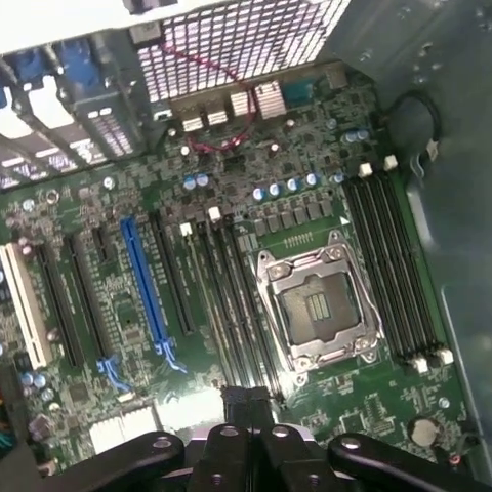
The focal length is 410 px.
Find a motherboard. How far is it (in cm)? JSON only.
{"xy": [160, 279], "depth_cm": 29.3}
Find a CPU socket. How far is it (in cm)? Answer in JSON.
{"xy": [324, 315], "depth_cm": 29.9}
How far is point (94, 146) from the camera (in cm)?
24.8
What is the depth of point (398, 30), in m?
0.208
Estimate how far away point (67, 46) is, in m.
0.166
